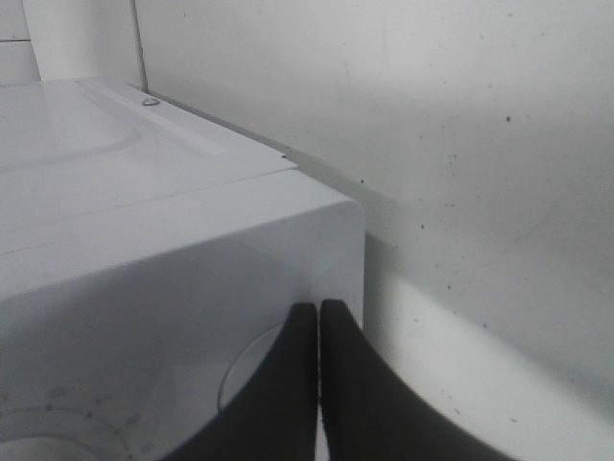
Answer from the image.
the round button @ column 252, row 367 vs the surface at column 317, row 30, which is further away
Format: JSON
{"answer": "surface at column 317, row 30"}
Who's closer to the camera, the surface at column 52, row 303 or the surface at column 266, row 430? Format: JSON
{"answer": "surface at column 266, row 430"}
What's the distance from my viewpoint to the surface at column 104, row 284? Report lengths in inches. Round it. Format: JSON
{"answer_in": 4}
